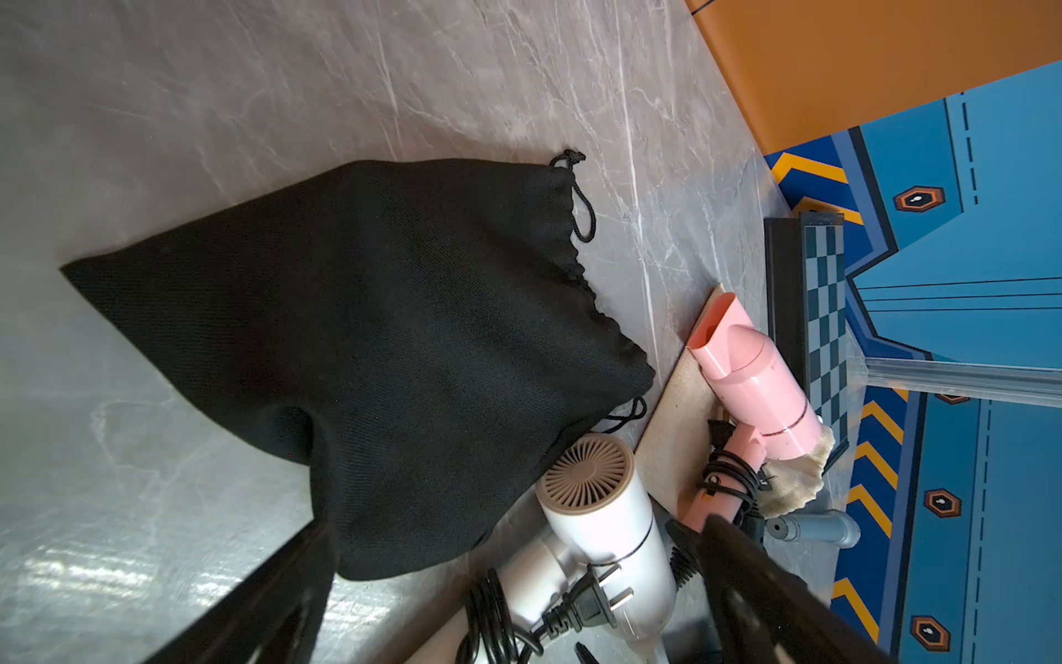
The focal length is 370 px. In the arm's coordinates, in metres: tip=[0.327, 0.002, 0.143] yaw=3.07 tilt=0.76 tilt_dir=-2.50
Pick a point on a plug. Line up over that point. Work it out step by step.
Plug: pixel (584, 610)
Where the gripper would land: (397, 441)
Gap right in the image ≈ 0.095 m
Gap up in the image ≈ -0.099 m
Image right, in the arm's axes = (cos(yaw), sin(yaw)) = (cos(3.07), sin(3.07)) = (-0.997, 0.072)
Image up, in the arm's axes = (-sin(yaw), cos(yaw)) = (-0.072, -0.997)
Move = gap right * image right + gap up * image up = 0.095 * (-0.997, 0.072) + (-0.099) * (-0.072, -0.997) = (-0.088, 0.106) m
New position = tip + move = (0.327, 0.002) + (-0.088, 0.106) = (0.239, 0.108) m
Distance to move = sqrt((-0.088)^2 + 0.106^2) = 0.138 m
Lined up already (within 0.02 m)? 0.138 >= 0.02, so no
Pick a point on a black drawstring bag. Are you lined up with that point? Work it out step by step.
Black drawstring bag: pixel (370, 316)
Where the gripper would land: (397, 441)
Gap right in the image ≈ -0.014 m
Gap up in the image ≈ 0.055 m
Image right, in the arm's axes = (cos(yaw), sin(yaw)) = (cos(3.07), sin(3.07)) = (-0.997, 0.072)
Image up, in the arm's axes = (-sin(yaw), cos(yaw)) = (-0.072, -0.997)
Move = gap right * image right + gap up * image up = -0.014 * (-0.997, 0.072) + 0.055 * (-0.072, -0.997) = (0.010, -0.056) m
New position = tip + move = (0.327, 0.002) + (0.010, -0.056) = (0.337, -0.054) m
Distance to move = sqrt(0.010^2 + (-0.056)^2) = 0.057 m
Lined up (within 0.02 m)? 0.057 >= 0.02, so no
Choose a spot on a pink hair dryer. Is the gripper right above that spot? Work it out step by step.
Pink hair dryer: pixel (746, 372)
Where the gripper would land: (397, 441)
Gap right in the image ≈ 0.298 m
Gap up in the image ≈ 0.012 m
Image right, in the arm's axes = (cos(yaw), sin(yaw)) = (cos(3.07), sin(3.07)) = (-0.997, 0.072)
Image up, in the arm's axes = (-sin(yaw), cos(yaw)) = (-0.072, -0.997)
Move = gap right * image right + gap up * image up = 0.298 * (-0.997, 0.072) + 0.012 * (-0.072, -0.997) = (-0.298, 0.009) m
New position = tip + move = (0.327, 0.002) + (-0.298, 0.009) = (0.029, 0.011) m
Distance to move = sqrt((-0.298)^2 + 0.009^2) = 0.298 m
Lined up (within 0.02 m)? 0.298 >= 0.02, so no
